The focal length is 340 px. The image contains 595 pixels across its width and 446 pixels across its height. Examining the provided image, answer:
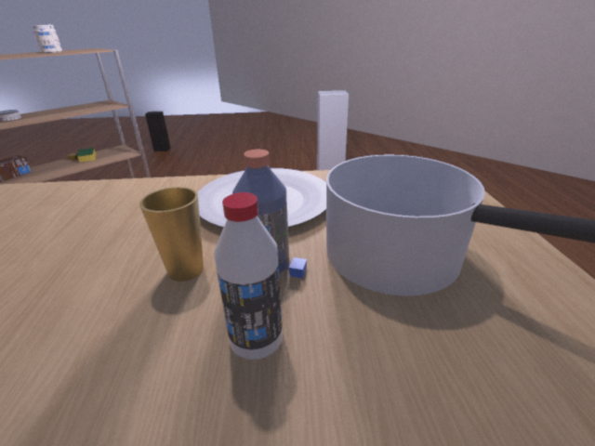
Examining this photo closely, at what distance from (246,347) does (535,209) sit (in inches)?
98.11

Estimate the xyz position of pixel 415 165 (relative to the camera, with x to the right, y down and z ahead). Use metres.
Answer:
(0.184, -0.089, 0.537)

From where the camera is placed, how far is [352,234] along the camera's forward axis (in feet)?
1.378

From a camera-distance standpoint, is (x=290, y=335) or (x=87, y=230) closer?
(x=290, y=335)

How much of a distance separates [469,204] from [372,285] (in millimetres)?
177

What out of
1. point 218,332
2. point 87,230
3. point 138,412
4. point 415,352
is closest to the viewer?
point 138,412

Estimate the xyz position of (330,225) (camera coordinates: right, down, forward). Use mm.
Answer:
(44, 3, 463)

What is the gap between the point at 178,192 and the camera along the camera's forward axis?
460 mm

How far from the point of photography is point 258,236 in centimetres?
30.1

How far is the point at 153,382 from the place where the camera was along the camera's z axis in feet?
1.103

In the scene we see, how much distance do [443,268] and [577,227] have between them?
137 millimetres

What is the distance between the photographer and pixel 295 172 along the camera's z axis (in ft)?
2.451

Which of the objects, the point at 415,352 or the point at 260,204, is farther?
the point at 260,204

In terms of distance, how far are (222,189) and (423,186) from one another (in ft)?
1.251

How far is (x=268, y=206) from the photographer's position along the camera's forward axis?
41.7 centimetres

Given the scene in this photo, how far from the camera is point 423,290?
0.430 m

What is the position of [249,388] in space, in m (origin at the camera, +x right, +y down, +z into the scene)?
(-0.046, 0.158, 0.328)

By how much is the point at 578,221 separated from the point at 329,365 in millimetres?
277

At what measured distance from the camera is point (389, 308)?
1.363 feet

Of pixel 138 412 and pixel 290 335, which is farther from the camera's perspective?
pixel 290 335

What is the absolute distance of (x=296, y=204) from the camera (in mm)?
642

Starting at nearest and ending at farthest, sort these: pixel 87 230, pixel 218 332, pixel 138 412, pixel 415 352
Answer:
1. pixel 138 412
2. pixel 415 352
3. pixel 218 332
4. pixel 87 230

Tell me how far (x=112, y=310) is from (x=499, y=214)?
1.523 feet
